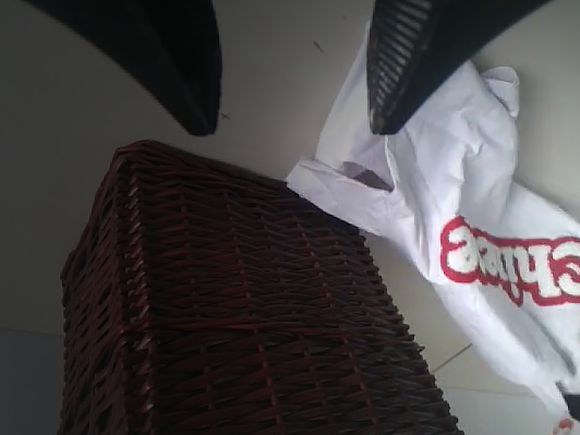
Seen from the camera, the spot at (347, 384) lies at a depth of 0.413 metres.
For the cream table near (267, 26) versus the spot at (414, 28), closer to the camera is the spot at (414, 28).
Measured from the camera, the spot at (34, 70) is 0.436 metres away.
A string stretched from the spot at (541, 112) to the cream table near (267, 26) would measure 0.325 metres.
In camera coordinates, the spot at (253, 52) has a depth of 0.472 metres.
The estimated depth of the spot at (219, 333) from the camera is 0.385 metres.
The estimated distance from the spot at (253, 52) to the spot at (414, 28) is 0.411 metres.
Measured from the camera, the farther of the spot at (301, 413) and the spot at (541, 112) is the spot at (541, 112).
